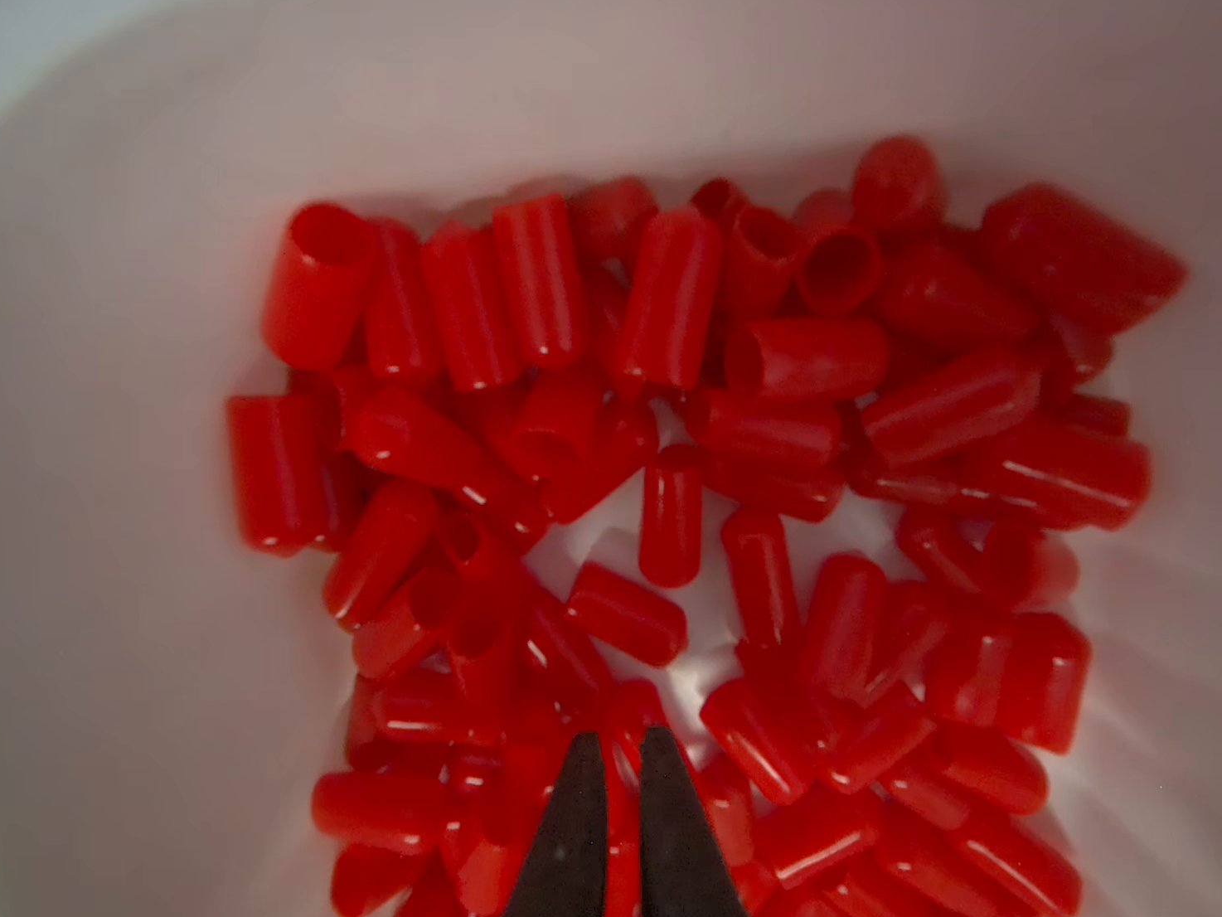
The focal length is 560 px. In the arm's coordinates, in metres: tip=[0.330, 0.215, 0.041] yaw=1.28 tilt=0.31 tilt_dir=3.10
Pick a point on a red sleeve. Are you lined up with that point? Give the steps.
Red sleeve: pixel (633, 707)
Where the gripper would land: (623, 705)
Error right in the picture: about 0.001 m
Error up in the picture: about -0.001 m
Picture right, in the arm's axes = (cos(yaw), sin(yaw)) = (cos(1.28), sin(1.28)) = (0.287, 0.958)
Picture up, in the arm's axes = (-sin(yaw), cos(yaw)) = (-0.958, 0.287)
Move = error right * picture right + error up * picture up = 0.001 * (0.287, 0.958) + (-0.001) * (-0.958, 0.287) = (0.001, 0.001) m
Target = tip + move = (0.330, 0.215) + (0.001, 0.001) = (0.331, 0.216) m
Distance to move = sqrt(0.001^2 + 0.001^2) = 0.001 m
Lined up (within 0.02 m)? 0.001 < 0.02, so yes
